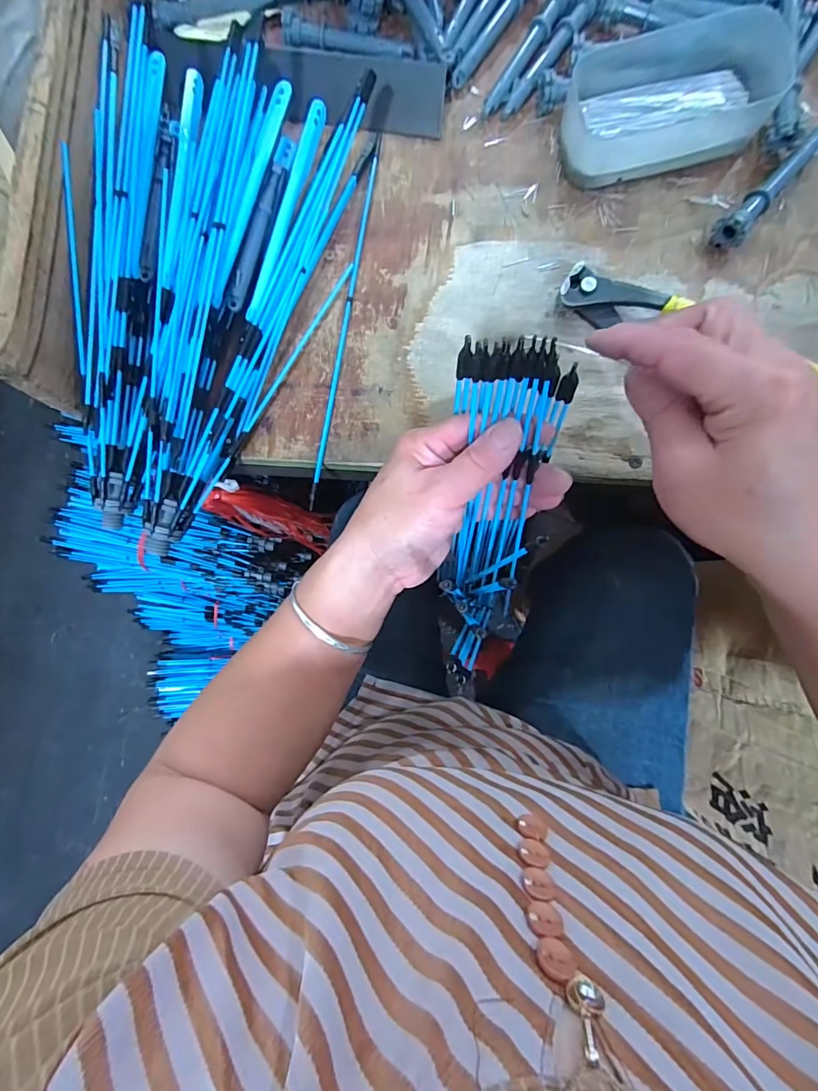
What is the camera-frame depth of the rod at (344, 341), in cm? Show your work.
Opposite edges: (379, 136), (311, 509)
Actual span across the view ≈ 26.1 cm
Span in pixels = √((379 - 311)² + (509 - 136)²) = 379 px
Focal length ≈ 470 px
Distance = focal length × actual span / span in pixels = 470 × 26.1 / 379 = 32.4 cm
